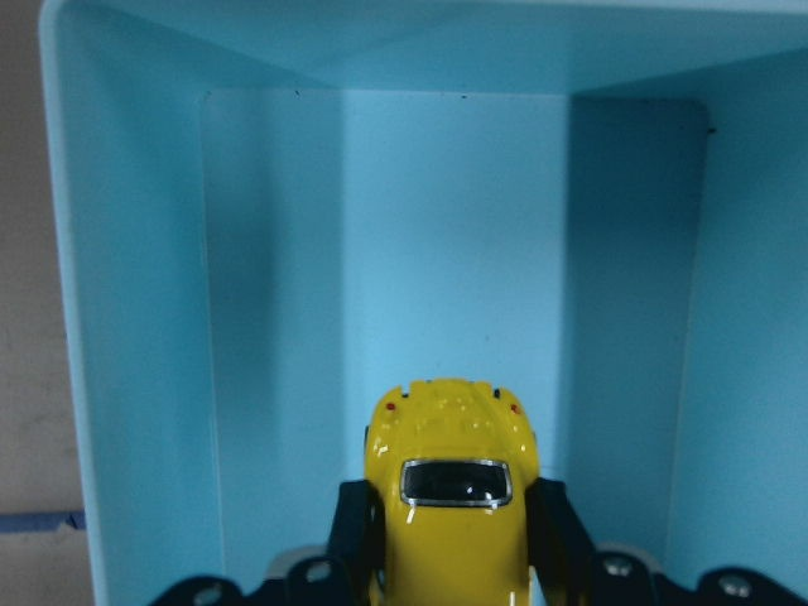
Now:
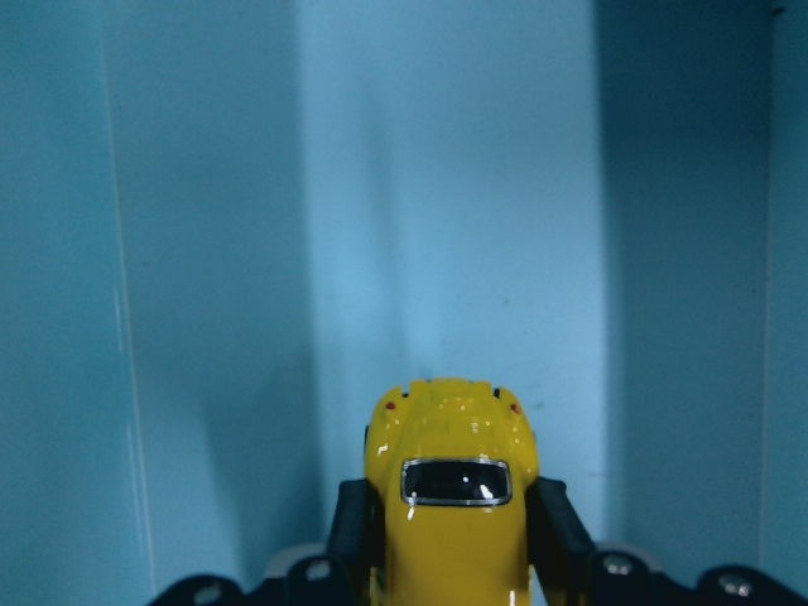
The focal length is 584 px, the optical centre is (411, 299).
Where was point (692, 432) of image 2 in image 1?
[621, 440]
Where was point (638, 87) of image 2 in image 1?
[598, 183]
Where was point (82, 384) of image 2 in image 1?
[184, 387]
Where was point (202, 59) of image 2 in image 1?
[272, 151]
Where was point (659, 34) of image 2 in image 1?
[617, 144]
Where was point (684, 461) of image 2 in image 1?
[614, 461]
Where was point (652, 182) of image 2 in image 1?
[603, 254]
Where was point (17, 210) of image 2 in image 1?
[153, 278]
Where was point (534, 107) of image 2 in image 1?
[517, 195]
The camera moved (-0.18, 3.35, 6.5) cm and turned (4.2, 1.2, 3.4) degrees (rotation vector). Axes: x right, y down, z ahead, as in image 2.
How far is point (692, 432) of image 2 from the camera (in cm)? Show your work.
Match in image 1: (621, 440)
Lens distortion: small
Corrected for the turn = (621, 440) rotated by (-4.2, -1.2, -3.4) degrees = (621, 472)
Parallax in x = 621 − 692 = -71 px
Pixels from centre = 621 − 411 = 210 px
Depth = (focal length × move right − pixels from centre × move ahead) / parallax = (584 × (-0.18) − 210 × 6.5) / (-71) = (-105.12 − 1365) / (-71) = -1470.12 / (-71) = 20.7 cm
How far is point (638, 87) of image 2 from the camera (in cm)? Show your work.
Match in image 1: (598, 183)
Lens distortion: small
Corrected for the turn = (598, 183) rotated by (-4.2, -1.2, -3.4) degrees = (577, 217)
Parallax in y = 217 − 87 = 130 px
Pixels from centre = 217 − 299 = -82 px
Depth = (focal length × move down − pixels from centre × move ahead) / parallax = (584 × 3.35 − (-82) × 6.5) / 130 = (1956.4 − (-533)) / 130 = 2489.4 / 130 = 19.1 cm
